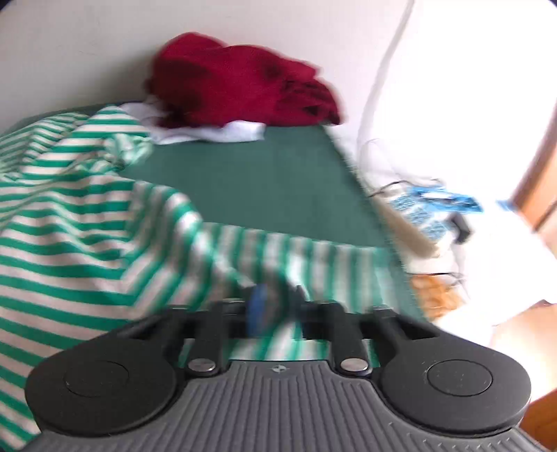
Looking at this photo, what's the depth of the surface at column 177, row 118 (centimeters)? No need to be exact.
33
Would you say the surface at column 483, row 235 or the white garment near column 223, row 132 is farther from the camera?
surface at column 483, row 235
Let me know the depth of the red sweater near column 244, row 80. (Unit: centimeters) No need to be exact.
32
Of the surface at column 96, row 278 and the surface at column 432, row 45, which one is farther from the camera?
surface at column 432, row 45
